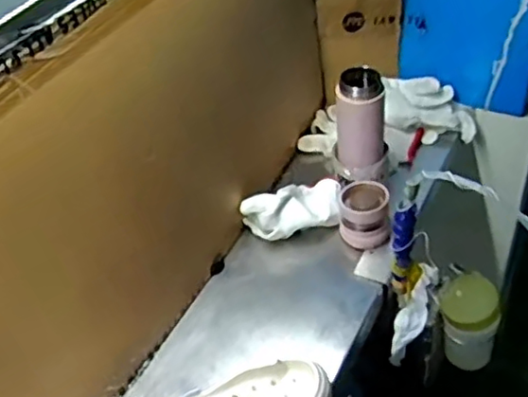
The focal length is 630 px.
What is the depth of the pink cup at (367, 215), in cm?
84.5
